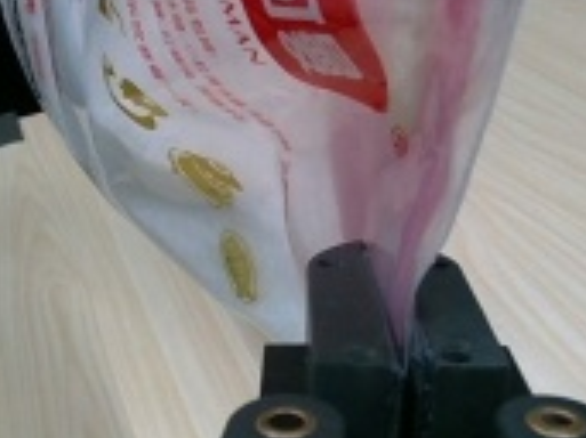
How far would I have to move to get from pixel <77, 80> to pixel <142, 210> in a straight line in inches? Answer in JSON. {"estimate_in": 1.3}
At what distance from the camera does pixel <46, 169> appear in inches? Answer in JSON. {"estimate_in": 18.7}
How far off is pixel <193, 319> from whoever took this picture in inches? Answer in JSON. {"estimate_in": 13.5}
Does pixel <142, 210> appear deeper in the image than pixel <265, 80>? Answer in JSON. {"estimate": true}
I want the depth gap: how far behind pixel <467, 104> is pixel <77, 80> in inches? Answer in JSON. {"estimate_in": 3.4}
What distance separates pixel <467, 104> from pixel <265, 80> in inches? Answer in JSON. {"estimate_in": 2.5}
Pixel <176, 207> — depth in inches? Answer in JSON. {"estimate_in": 6.8}
